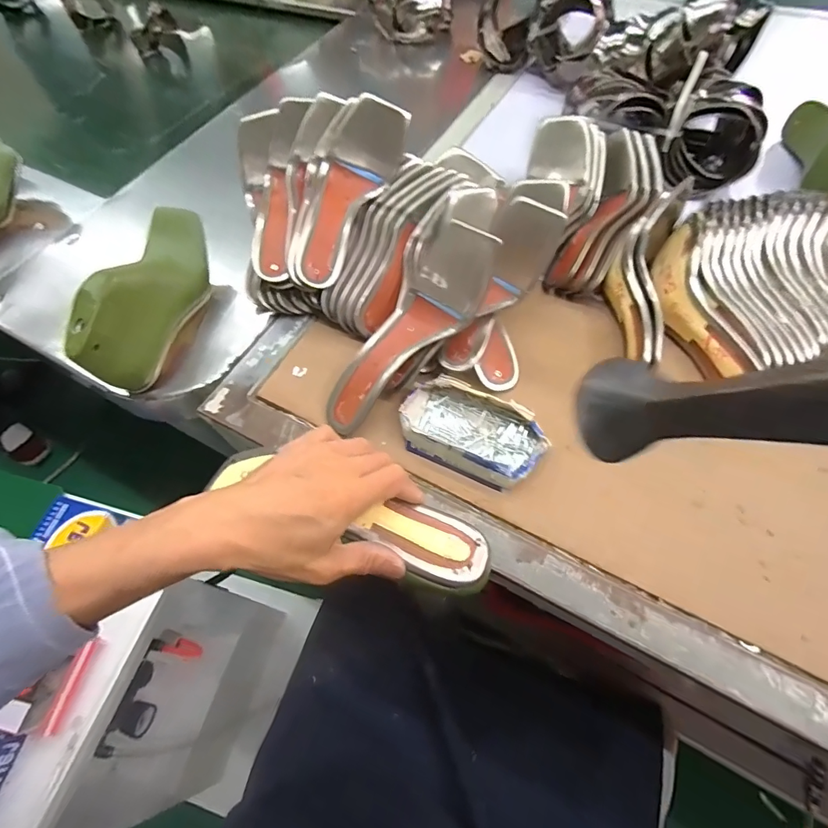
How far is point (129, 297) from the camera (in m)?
0.470
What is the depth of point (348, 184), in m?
0.465
